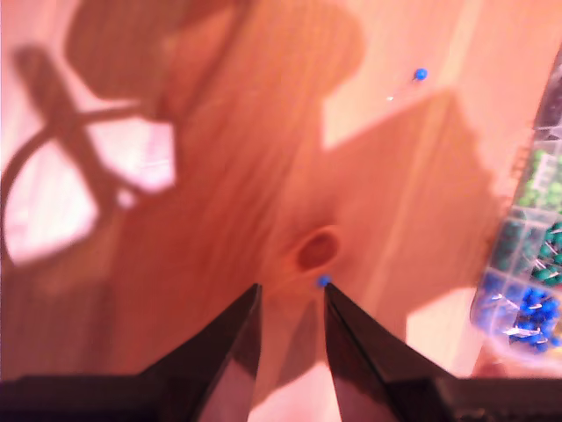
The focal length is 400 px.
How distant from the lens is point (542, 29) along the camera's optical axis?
14.2cm

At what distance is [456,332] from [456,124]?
0.257 ft

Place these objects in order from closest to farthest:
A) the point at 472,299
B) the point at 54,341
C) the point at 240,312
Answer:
the point at 240,312, the point at 54,341, the point at 472,299

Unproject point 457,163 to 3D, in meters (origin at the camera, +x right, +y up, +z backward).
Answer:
(0.061, 0.018, -0.144)

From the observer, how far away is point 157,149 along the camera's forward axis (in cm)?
12.6

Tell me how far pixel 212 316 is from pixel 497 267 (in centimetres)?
10.3

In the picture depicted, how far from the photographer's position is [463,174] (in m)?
0.145

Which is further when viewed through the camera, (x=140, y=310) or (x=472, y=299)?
(x=472, y=299)

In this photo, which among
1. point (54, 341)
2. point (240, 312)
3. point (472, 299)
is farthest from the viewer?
point (472, 299)

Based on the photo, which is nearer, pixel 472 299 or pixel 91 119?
pixel 91 119

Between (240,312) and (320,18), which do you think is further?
(320,18)

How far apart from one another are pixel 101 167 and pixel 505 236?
5.56 inches

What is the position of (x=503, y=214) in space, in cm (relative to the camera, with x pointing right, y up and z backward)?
(8.1, 0.0, -14.9)

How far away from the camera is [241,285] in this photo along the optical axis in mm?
136

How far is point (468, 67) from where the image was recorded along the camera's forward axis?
139mm

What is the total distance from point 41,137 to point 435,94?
128 mm

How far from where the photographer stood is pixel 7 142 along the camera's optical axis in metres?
0.118

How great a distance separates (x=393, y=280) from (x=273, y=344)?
0.049 meters

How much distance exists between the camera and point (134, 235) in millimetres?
128

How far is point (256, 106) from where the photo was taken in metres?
0.129

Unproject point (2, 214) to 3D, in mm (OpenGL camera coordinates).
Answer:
(-86, 0, -121)

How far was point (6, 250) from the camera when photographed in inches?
4.81

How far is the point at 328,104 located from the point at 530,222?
81mm
